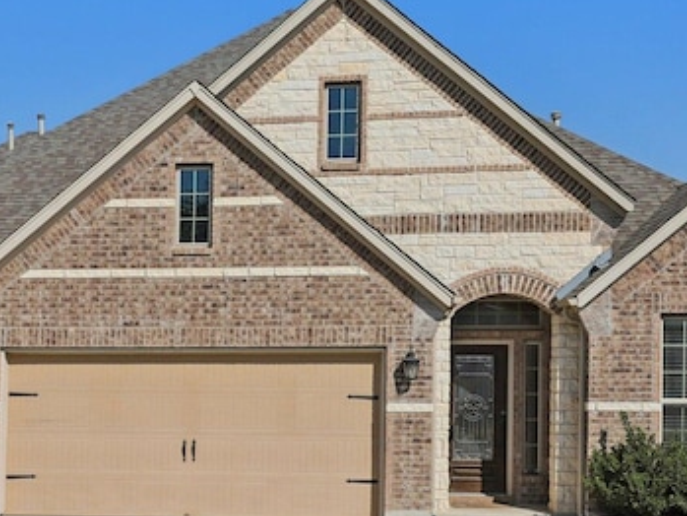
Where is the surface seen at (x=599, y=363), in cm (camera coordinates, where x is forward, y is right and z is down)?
(1535, 362, 149)

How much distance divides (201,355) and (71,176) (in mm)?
5030

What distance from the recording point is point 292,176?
15.4m

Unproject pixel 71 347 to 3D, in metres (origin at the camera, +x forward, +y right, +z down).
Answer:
(15.68, -3.96, 1.31)

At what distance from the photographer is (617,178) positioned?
1896cm

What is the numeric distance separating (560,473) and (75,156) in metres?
10.1

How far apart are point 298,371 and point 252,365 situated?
2.19 feet

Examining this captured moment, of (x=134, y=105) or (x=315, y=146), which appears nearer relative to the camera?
(x=315, y=146)

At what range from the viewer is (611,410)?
15.3m

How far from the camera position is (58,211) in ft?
51.2

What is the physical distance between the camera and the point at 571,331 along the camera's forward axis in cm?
1643

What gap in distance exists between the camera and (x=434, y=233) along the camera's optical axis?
17.0 m

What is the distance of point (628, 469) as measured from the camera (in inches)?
584

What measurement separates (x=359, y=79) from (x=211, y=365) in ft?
17.2

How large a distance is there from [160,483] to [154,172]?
14.8 ft

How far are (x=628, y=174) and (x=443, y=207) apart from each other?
409cm

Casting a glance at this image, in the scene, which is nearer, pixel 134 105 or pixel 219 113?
pixel 219 113

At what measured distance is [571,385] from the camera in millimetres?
16357

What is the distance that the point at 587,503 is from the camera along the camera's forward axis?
50.9 feet

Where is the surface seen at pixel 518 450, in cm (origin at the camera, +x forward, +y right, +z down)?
(1729, 280, 307)
